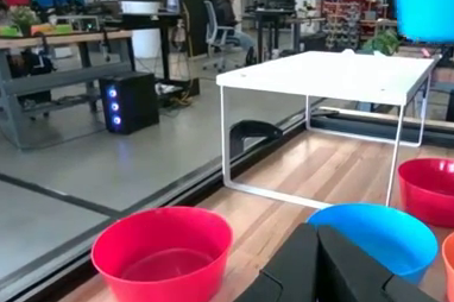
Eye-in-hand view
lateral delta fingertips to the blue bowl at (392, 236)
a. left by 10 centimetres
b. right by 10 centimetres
b

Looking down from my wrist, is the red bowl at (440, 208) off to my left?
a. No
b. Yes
a

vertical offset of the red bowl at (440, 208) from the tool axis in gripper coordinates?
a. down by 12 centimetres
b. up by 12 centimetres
a

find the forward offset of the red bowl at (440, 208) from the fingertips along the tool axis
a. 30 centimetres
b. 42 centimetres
a

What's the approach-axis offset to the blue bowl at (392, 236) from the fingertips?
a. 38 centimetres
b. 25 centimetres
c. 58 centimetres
b

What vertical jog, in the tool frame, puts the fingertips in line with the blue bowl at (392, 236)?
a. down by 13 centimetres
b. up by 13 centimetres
a

